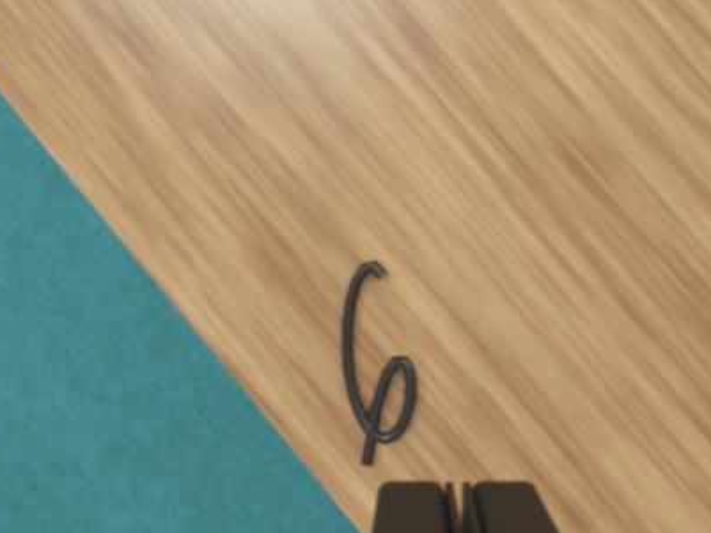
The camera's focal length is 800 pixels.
Less than 220 mm between the lens and pixel (637,347)? Write 1 for yes and 0 for no.
=> 0
Roughly how far is pixel (637,347) from pixel (140,206) in the actual scene?
=> approx. 267 mm
I need to know: is pixel (140,206) over 870 mm from the camera? Write 1 for yes and 0 for no.
=> 0
Between pixel (57,461) and pixel (213,163), which is at greater depth?
=> pixel (57,461)
How far is pixel (204,282) from where the picture was taken?
=> approx. 436 mm
What's the camera's distance to pixel (275,48)?
=> approx. 399 mm
